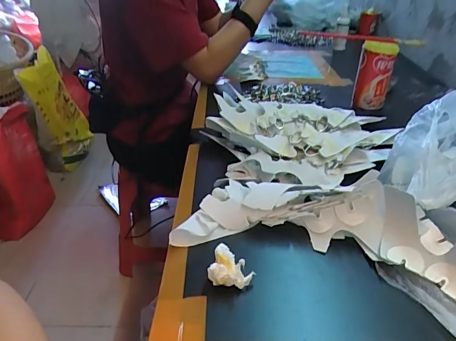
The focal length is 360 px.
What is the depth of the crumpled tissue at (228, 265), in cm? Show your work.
Edges: (214, 250), (252, 279)
Physical size ≈ 4.8 cm
Apparent size = √((252 - 214)² + (279 - 250)²) = 48 px
Distance = focal length · physical size / apparent size = 360 · 4.8 / 48 = 36.0 cm
